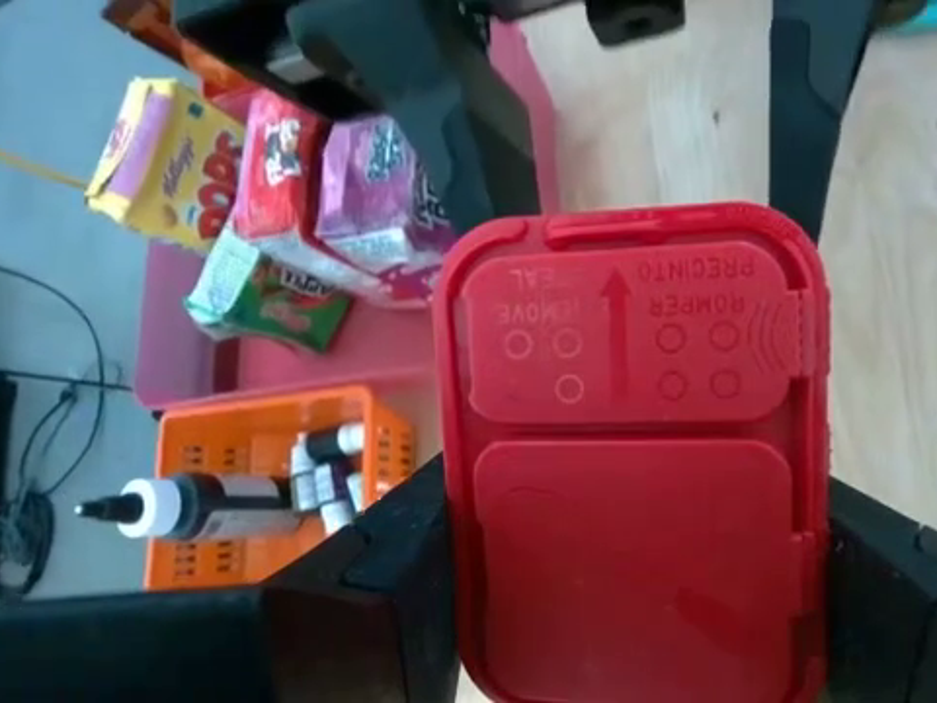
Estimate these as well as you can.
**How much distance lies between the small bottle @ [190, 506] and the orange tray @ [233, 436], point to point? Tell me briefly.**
About 79 mm.

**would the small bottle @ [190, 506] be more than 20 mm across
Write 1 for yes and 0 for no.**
1

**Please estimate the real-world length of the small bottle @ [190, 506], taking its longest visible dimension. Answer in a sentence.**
I make the small bottle @ [190, 506] about 103 mm.

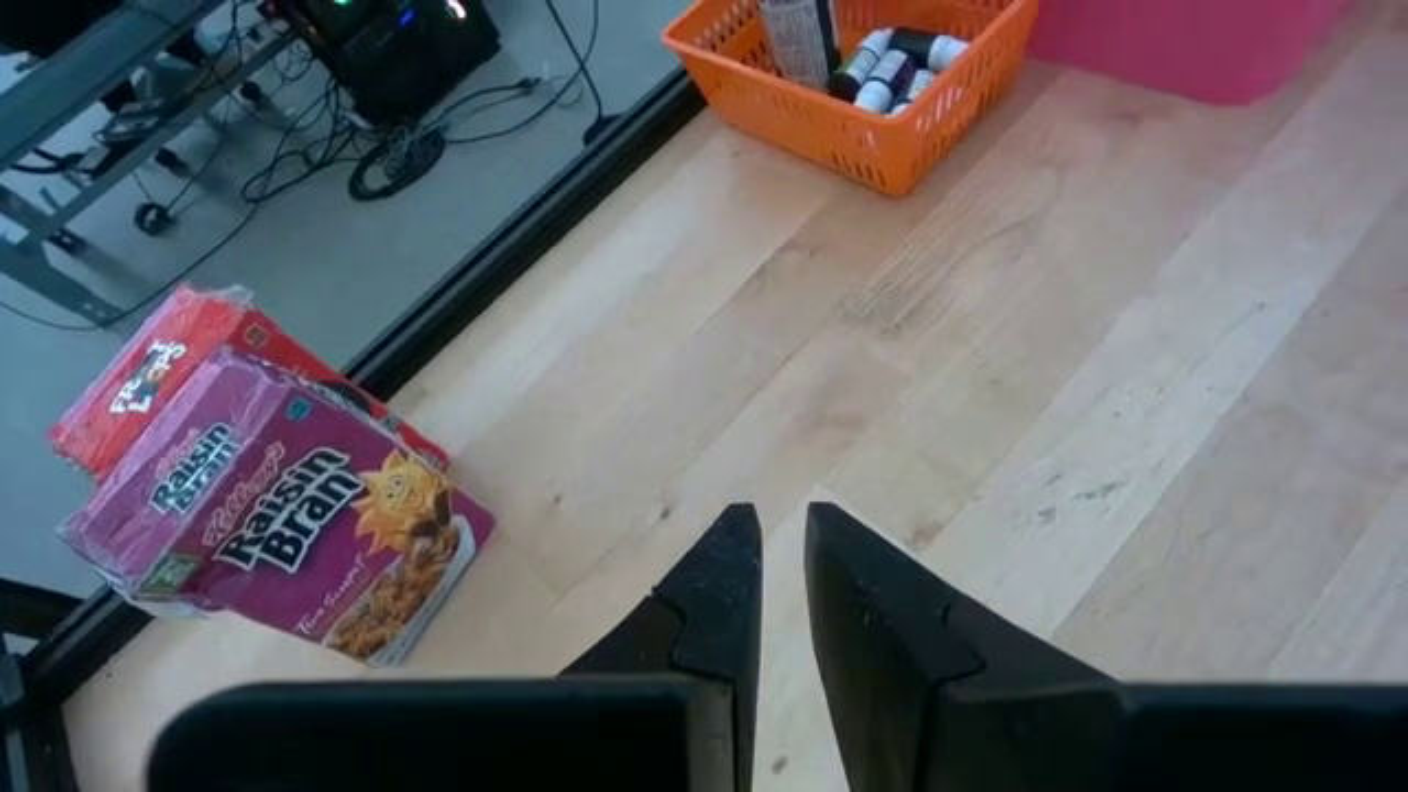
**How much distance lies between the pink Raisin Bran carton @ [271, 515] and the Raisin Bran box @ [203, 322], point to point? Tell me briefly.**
About 71 mm.

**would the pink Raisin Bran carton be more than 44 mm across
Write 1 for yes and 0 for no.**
1

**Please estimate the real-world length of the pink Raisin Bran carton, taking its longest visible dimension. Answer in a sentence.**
I make the pink Raisin Bran carton about 121 mm.

